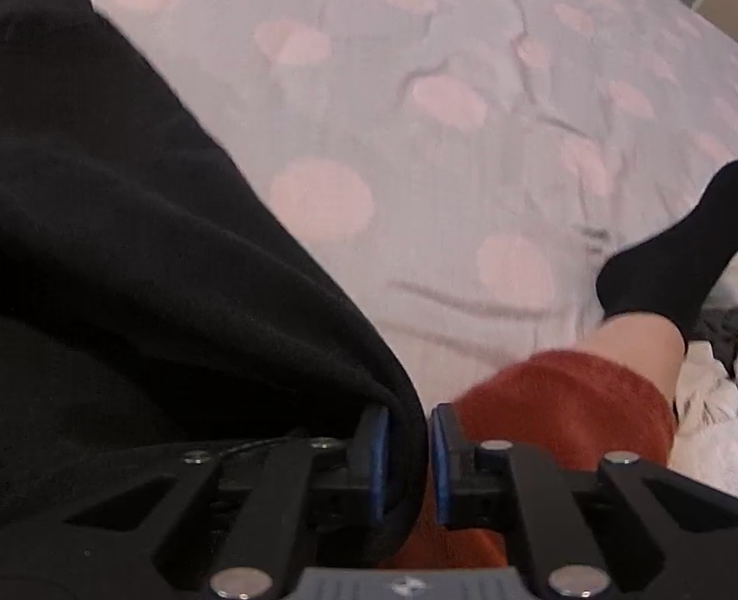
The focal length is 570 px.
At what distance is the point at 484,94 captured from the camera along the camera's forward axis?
1.572ft

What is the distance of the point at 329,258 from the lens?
0.335 m

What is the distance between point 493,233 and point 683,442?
191 mm

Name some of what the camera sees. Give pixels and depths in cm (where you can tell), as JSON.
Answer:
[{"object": "jeans", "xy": [38, 193]}, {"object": "black sock", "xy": [699, 240], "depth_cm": 36.0}]

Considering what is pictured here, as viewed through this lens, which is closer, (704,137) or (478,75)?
(478,75)

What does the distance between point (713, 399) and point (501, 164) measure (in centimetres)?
24.0

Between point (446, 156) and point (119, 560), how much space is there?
395 mm

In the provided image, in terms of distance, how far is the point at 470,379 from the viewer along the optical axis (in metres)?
0.324

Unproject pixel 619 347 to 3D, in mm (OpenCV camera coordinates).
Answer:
(141, 28, 303)

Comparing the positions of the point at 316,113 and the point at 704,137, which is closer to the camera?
the point at 316,113

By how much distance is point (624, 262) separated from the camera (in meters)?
0.380

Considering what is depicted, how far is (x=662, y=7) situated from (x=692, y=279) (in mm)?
817

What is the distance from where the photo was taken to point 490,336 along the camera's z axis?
0.346 m

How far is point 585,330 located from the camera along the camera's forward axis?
374 mm

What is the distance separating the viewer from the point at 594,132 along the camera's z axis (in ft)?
1.669

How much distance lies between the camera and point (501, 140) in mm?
453

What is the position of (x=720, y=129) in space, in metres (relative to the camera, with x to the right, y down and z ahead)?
(0.471, -0.229, 0.646)

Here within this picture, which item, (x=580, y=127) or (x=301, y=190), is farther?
(x=580, y=127)
